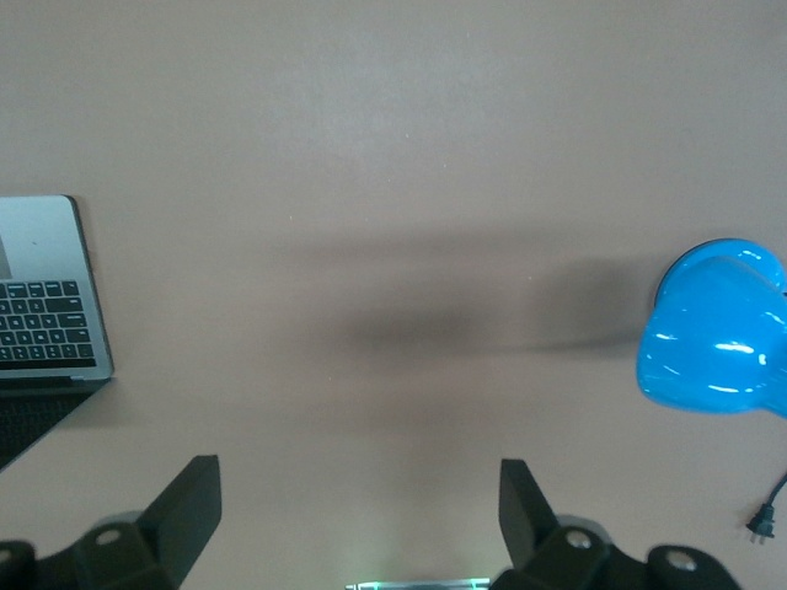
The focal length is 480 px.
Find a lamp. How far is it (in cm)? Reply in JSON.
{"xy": [715, 338], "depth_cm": 29.4}
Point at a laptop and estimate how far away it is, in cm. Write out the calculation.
Position in the image: (55, 361)
Edges: (56, 196), (56, 423)
Span in the image = 423 − 196 = 227 px
True span ≈ 23.6 cm
Depth = focal length × true span / span in the image = 480 × 23.6 / 227 = 49.9 cm
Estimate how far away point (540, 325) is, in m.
0.542
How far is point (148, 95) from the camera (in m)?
0.474
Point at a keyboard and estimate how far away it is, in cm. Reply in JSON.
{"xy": [44, 334], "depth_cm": 53.7}
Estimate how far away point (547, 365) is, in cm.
55.7
